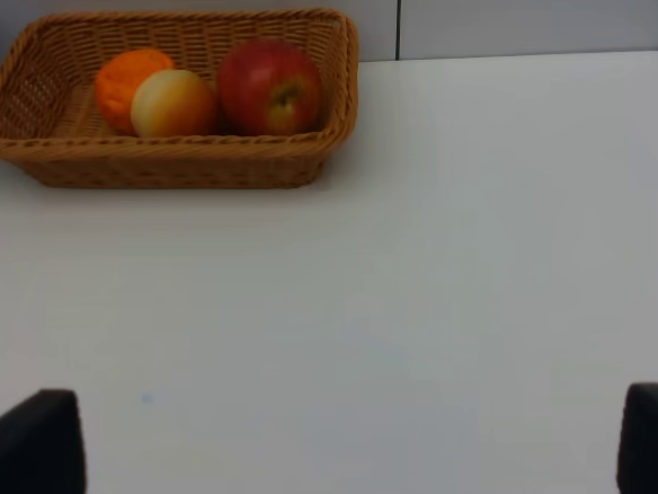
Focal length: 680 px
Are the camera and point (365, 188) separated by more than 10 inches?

yes

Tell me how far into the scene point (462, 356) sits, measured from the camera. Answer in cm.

44.3 centimetres

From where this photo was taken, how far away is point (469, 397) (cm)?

42.3 centimetres

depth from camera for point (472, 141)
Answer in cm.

59.6 centimetres

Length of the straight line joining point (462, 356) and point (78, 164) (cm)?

32.0 centimetres

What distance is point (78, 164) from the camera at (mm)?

525 millimetres

